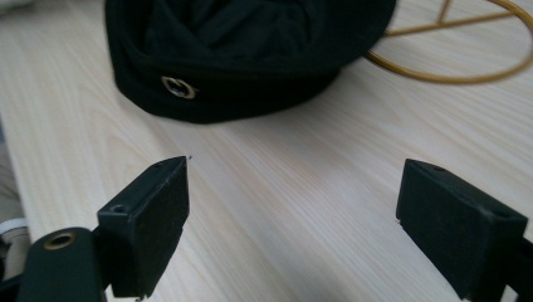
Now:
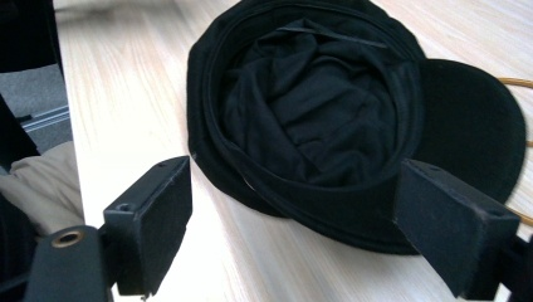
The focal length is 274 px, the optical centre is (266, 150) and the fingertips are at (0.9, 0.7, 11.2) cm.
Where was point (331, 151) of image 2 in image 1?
[252, 59]
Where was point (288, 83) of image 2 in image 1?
[205, 14]
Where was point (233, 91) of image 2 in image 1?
[151, 25]
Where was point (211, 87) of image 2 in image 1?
[126, 20]
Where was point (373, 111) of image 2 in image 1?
[284, 14]
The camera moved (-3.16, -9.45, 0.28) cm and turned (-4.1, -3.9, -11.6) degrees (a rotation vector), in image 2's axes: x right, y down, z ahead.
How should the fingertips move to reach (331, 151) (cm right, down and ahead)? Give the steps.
Same point in image 1: (252, 59)
Lens distortion: small
Corrected for the turn = (252, 59) rotated by (4.1, 3.9, 11.6) degrees = (292, 38)
Parallax in y = 38 - 151 = -113 px
Pixels from centre = 38 - 150 = -112 px
Depth = (focal length * move down - pixels from centre * move ahead) / parallax = (274 * (-9.45) - (-112) * 0.28) / (-113) = (-2589.3 - (-31.36)) / (-113) = -2557.94 / (-113) = 22.6 cm
Right of the camera = (x - centre x) * depth / focal length = (331 - 266) * 22.6 / 274 = 5.4 cm
Down from the camera = (y - centre y) * depth / focal length = (151 - 150) * 22.6 / 274 = 0.1 cm
Offset = (right, down, depth) - fingertips = (5.4, 0.1, 22.6) - (0.9, 0.7, 11.2) = (4.5, -0.6, 11.4) cm
Would the fingertips close on that exact spot? no
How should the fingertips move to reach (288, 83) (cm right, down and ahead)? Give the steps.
Same point in image 1: (205, 14)
Lens distortion: small
Corrected for the turn = (205, 14) rotated by (4.1, 3.9, 11.6) degrees = (253, -18)
Parallax in y = -18 - 83 = -101 px
Pixels from centre = -18 - 150 = -168 px
Depth = (focal length * move down - pixels from centre * move ahead) / parallax = (274 * (-9.45) - (-168) * 0.28) / (-101) = (-2589.3 - (-47.04)) / (-101) = -2542.26 / (-101) = 25.2 cm
Right of the camera = (x - centre x) * depth / focal length = (288 - 266) * 25.2 / 274 = 2.0 cm
Down from the camera = (y - centre y) * depth / focal length = (83 - 150) * 25.2 / 274 = -6.2 cm
Offset = (right, down, depth) - fingertips = (2.0, -6.2, 25.2) - (0.9, 0.7, 11.2) = (1.1, -6.9, 14.0) cm
Would the fingertips close on that exact spot? no
